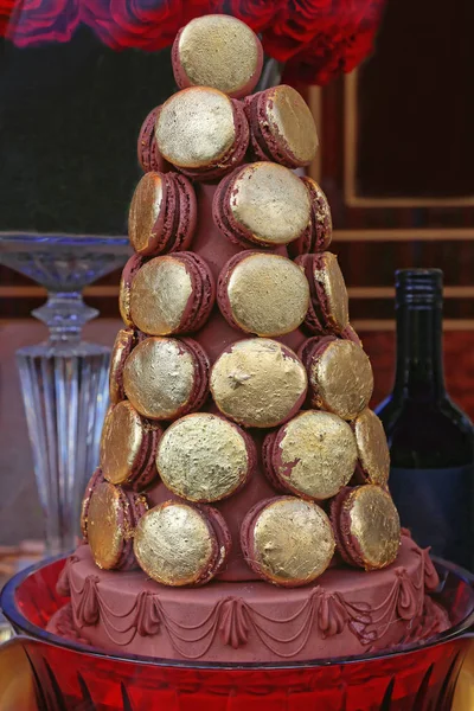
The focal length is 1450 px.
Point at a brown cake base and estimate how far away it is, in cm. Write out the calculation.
Location: (251, 612)
Opposite edges: (52, 619), (443, 612)
Size in pixels = sqrt((443 - 52)^2 + (619 - 612)^2) = 391 px
True size ≈ 18.7 cm
Depth = focal length * true size / size in pixels = 1450 * 18.7 / 391 = 69.3 cm
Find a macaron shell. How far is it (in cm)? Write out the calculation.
Location: (205, 458)
Opposite edges: (157, 458), (255, 459)
Size in pixels = sqrt((255 - 157)^2 + (459 - 458)^2) = 98 px
True size ≈ 4.8 cm
Depth = focal length * true size / size in pixels = 1450 * 4.8 / 98 = 71.0 cm
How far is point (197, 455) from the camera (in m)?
0.70
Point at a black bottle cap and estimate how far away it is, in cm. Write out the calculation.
Location: (418, 287)
Opposite edges: (395, 287), (442, 287)
Size in pixels = 442 - 395 = 47 px
True size ≈ 3.1 cm
Depth = focal length * true size / size in pixels = 1450 * 3.1 / 47 = 95.6 cm
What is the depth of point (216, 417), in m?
0.71
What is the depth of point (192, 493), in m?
0.70
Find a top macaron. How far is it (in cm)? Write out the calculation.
Location: (217, 55)
Opposite edges: (173, 45), (261, 65)
Size in pixels = sqrt((261 - 173)^2 + (65 - 45)^2) = 90 px
True size ≈ 4.6 cm
Depth = focal length * true size / size in pixels = 1450 * 4.6 / 90 = 74.1 cm
